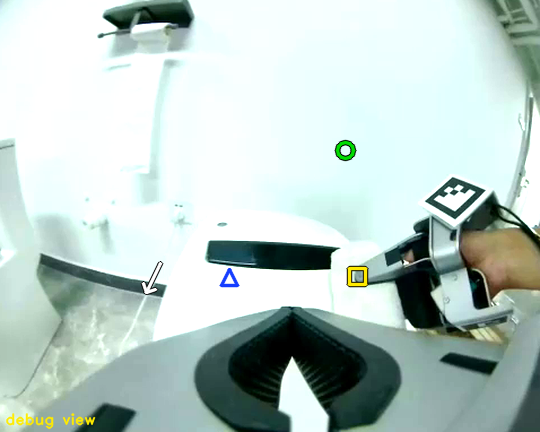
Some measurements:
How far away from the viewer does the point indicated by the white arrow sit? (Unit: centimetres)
68.7 centimeters
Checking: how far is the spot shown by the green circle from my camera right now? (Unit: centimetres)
51.8 centimeters
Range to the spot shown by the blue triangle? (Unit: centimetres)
24.8 centimeters
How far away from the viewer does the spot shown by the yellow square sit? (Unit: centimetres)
20.0 centimeters
